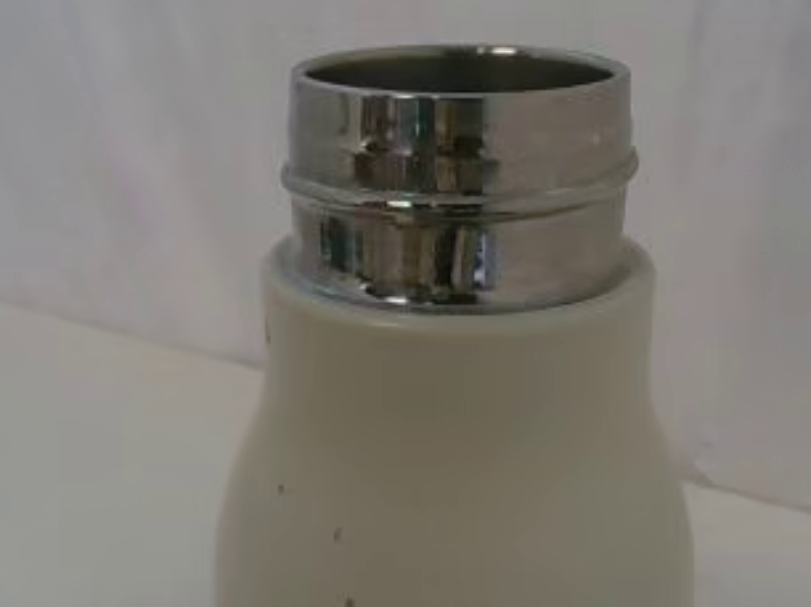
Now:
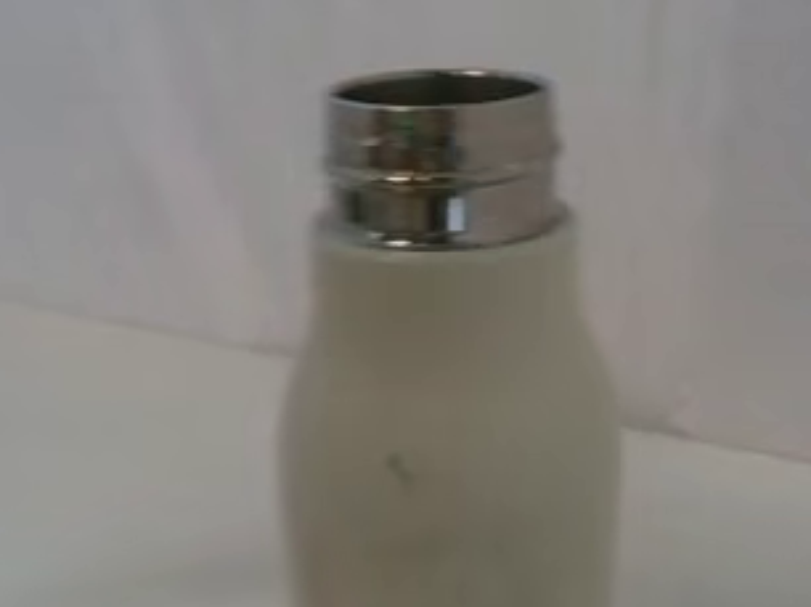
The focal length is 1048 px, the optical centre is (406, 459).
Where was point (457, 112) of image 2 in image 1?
[486, 104]
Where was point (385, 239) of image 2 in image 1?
[375, 293]
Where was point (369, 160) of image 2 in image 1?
[355, 173]
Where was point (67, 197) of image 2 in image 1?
[7, 172]
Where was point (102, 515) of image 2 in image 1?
[34, 542]
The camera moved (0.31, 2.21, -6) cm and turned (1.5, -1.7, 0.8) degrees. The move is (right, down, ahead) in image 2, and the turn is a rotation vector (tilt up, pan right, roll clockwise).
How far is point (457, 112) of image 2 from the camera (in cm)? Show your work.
Match in image 1: (486, 104)
Lens distortion: small
Without the rotation = (486, 104) rotated by (-1.5, 1.7, -0.8) degrees = (512, 132)
Parallax in x = 512 - 457 = 55 px
Pixels from centre = 512 - 406 = 106 px
Depth = (focal length * move right - pixels from centre * move ahead) / parallax = (1048 * 0.31 - 106 * (-6)) / 55 = (324.88 - (-636)) / 55 = 960.88 / 55 = 17.5 cm
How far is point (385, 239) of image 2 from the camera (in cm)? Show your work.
Match in image 1: (375, 293)
Lens distortion: small
Without the rotation = (375, 293) rotated by (-1.5, 1.7, -0.8) degrees = (404, 321)
Parallax in y = 321 - 239 = 82 px
Pixels from centre = 321 - 459 = -138 px
Depth = (focal length * move down - pixels from centre * move ahead) / parallax = (1048 * 2.21 - (-138) * (-6)) / 82 = (2316.08 - 828) / 82 = 1488.08 / 82 = 18.1 cm
